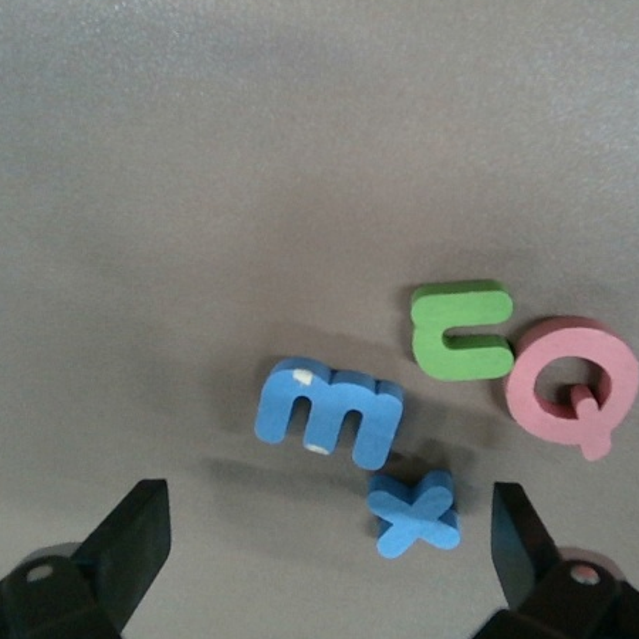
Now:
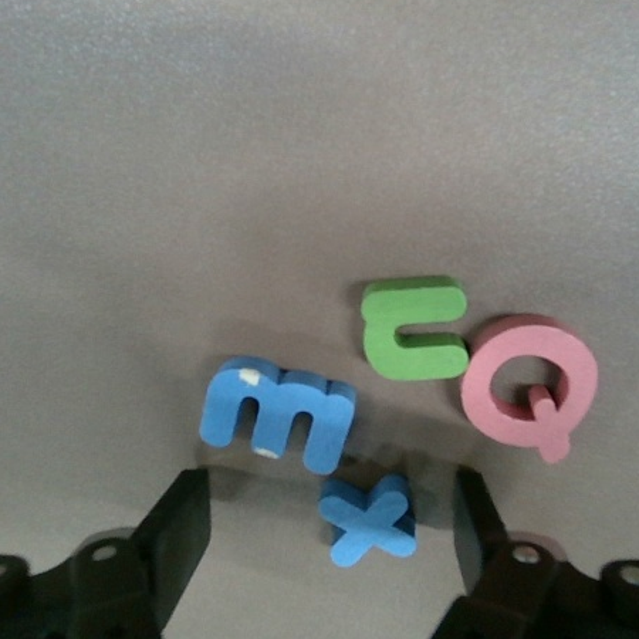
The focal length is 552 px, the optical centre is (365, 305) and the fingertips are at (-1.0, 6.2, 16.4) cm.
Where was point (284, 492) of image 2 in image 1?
[332, 486]
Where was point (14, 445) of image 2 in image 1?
[77, 439]
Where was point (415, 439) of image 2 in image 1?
[459, 436]
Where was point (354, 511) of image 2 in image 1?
[400, 505]
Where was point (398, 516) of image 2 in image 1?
[443, 510]
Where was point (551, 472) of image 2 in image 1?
[592, 468]
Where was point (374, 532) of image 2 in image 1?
[420, 526]
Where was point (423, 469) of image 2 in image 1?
[467, 464]
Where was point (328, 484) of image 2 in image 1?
[375, 479]
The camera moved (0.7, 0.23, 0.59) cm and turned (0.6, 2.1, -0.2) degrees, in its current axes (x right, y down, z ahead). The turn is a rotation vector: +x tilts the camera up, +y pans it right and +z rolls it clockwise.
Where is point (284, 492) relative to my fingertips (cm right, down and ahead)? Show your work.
In image 1: (332, 486)
Lens distortion: small
Corrected for the turn = (332, 486) rotated by (-0.6, -2.1, 0.2) degrees = (311, 493)
Parallax in x = 311 − 284 = 27 px
Pixels from centre = 311 − 365 = -54 px
Depth = (focal length × move right − pixels from centre × move ahead) / parallax = (552 × 0.7 − (-54) × 0.59) / 27 = (386.4 − (-31.86)) / 27 = 418.26 / 27 = 15.5 cm
Right of the camera = (x − centre x) × depth / focal length = (284 − 365) × 15.5 / 552 = -2.3 cm
Down from the camera = (y − centre y) × depth / focal length = (492 − 305) × 15.5 / 552 = 5.3 cm
Offset = (right, down, depth) − fingertips = (-2.3, 5.3, 15.5) − (-1.0, 6.2, 16.4) = (-1.3, -0.9, -0.9) cm
Between the fingers? maybe
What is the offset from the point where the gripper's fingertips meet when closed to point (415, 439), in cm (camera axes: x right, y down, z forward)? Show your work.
In image 1: (459, 436)
Lens distortion: small
Corrected for the turn = (459, 436) rotated by (-0.6, -2.1, 0.2) degrees = (438, 442)
Parallax in x = 438 − 415 = 23 px
Pixels from centre = 438 − 365 = 73 px
Depth = (focal length × move right − pixels from centre × move ahead) / parallax = (552 × 0.7 − 73 × 0.59) / 23 = (386.4 − 43.07) / 23 = 343.33 / 23 = 14.9 cm
Right of the camera = (x − centre x) × depth / focal length = (415 − 365) × 14.9 / 552 = 1.3 cm
Down from the camera = (y − centre y) × depth / focal length = (439 − 305) × 14.9 / 552 = 3.6 cm
Offset = (right, down, depth) − fingertips = (1.3, 3.6, 14.9) − (-1.0, 6.2, 16.4) = (2.3, -2.6, -1.5) cm
Between the fingers? no
